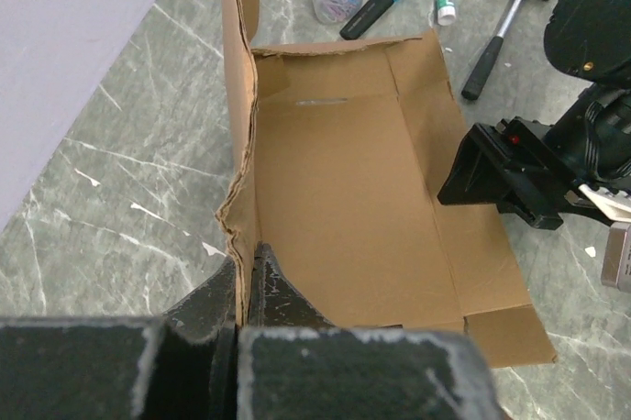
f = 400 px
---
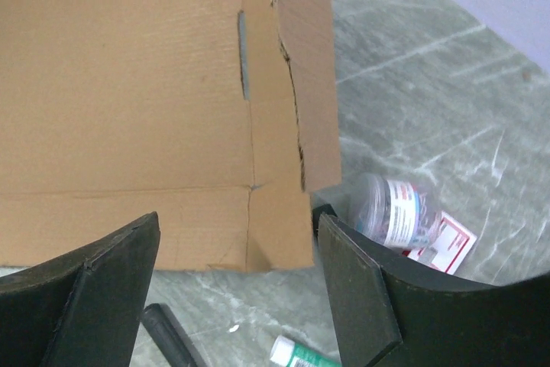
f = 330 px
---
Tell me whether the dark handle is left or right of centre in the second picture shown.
Left
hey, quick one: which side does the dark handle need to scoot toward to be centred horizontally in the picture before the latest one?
Left
